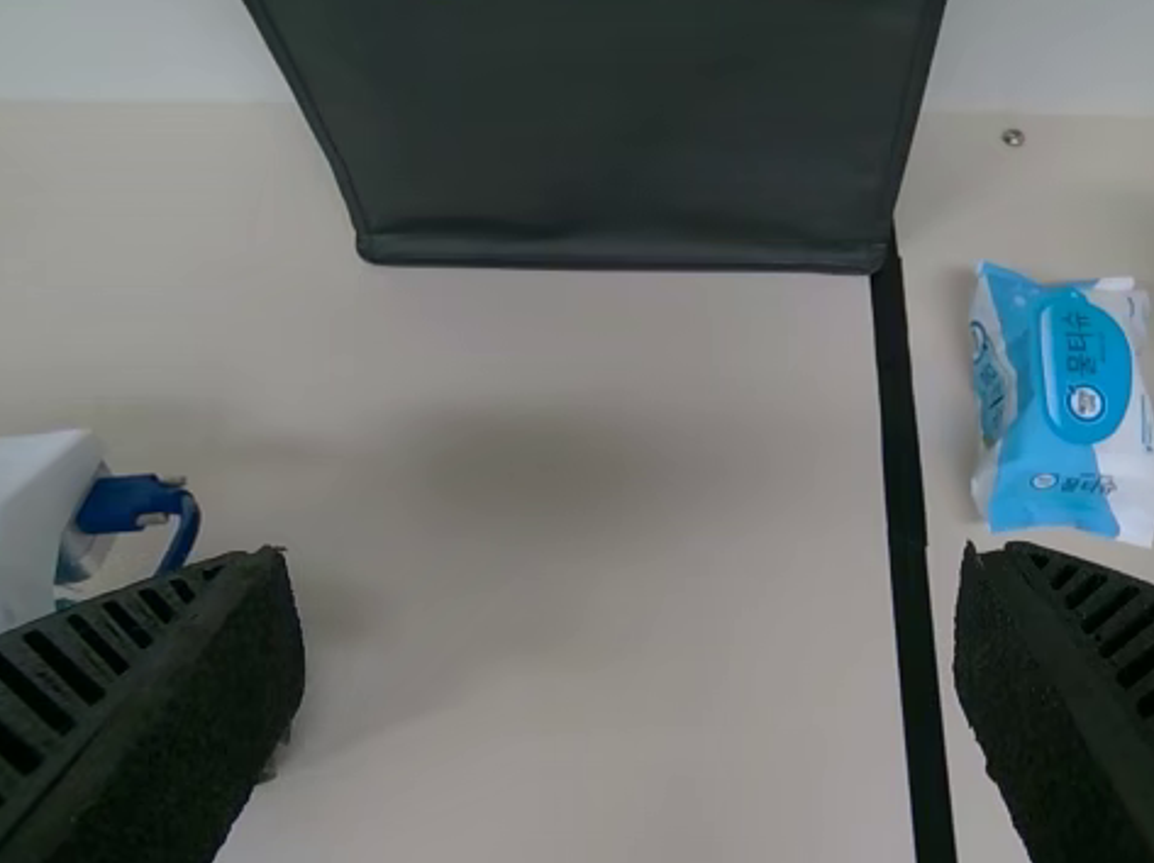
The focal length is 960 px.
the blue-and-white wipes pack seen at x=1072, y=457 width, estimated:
80 mm
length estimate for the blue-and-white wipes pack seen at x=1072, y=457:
122 mm
